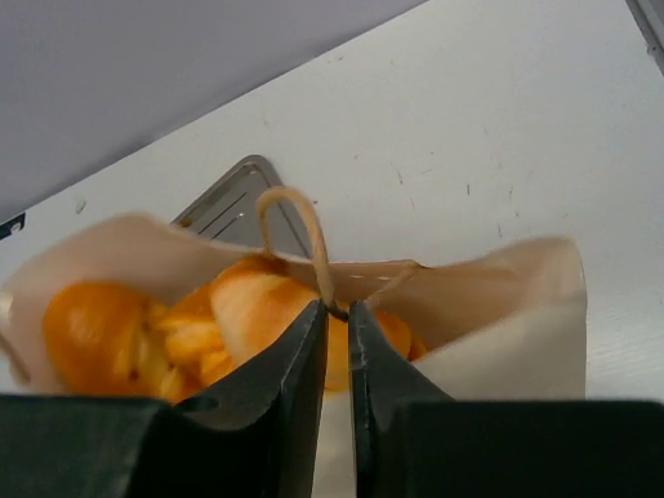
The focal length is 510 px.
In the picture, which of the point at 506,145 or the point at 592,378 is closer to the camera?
the point at 592,378

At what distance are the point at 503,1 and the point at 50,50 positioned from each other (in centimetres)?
55.7

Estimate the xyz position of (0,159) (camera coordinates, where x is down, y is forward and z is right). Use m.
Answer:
(-0.141, 0.819, -0.522)

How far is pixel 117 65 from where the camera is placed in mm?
680

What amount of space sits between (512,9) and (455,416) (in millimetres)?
635

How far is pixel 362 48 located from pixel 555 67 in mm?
251

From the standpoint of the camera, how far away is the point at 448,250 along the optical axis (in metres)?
0.52

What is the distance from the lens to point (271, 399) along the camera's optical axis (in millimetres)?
79

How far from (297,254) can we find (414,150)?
0.18m

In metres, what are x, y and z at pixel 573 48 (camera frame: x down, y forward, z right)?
(-0.212, 0.519, 0.255)

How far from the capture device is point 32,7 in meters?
0.59

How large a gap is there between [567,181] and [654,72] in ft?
0.43

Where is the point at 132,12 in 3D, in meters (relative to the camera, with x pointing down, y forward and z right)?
(-0.281, 0.611, -0.237)

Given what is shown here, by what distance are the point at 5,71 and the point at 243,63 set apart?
0.987 ft

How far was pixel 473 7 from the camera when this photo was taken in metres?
0.60

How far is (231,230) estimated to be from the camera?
68.0 centimetres

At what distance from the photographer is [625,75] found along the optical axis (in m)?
0.48

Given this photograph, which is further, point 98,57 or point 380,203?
point 98,57

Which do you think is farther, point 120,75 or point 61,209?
point 61,209

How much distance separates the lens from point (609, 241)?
0.45 meters

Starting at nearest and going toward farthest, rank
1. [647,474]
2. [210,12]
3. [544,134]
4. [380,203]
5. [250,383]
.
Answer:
1. [647,474]
2. [250,383]
3. [544,134]
4. [380,203]
5. [210,12]

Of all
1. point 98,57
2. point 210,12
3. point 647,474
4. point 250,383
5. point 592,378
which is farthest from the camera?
point 98,57

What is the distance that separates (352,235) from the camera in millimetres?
585
